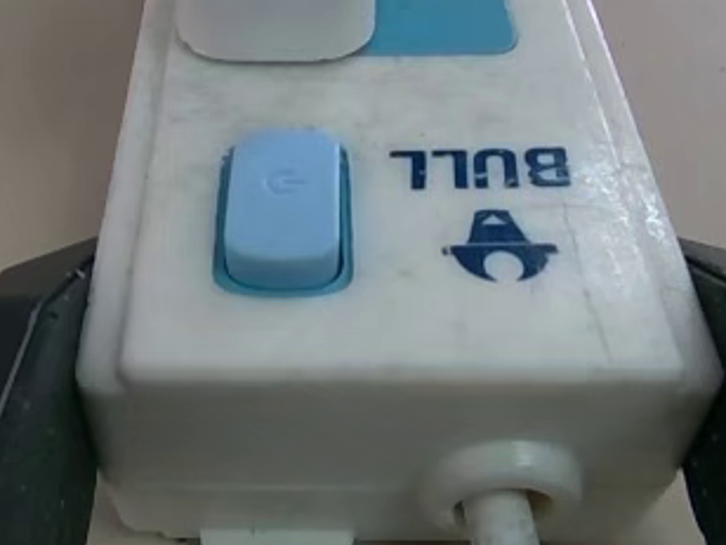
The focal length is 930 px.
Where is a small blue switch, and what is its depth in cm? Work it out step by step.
Pixel: (281, 185)
Edge pixels: (222, 211), (342, 211)
Span in the image = 342 − 222 = 120 px
Real span ≈ 1.1 cm
Depth = focal length × real span ÷ span in the image = 930 × 1.1 ÷ 120 = 8.5 cm
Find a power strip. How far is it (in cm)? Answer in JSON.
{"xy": [512, 340], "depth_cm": 8.1}
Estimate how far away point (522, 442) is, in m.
0.08
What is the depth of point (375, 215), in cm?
9.2
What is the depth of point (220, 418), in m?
0.08
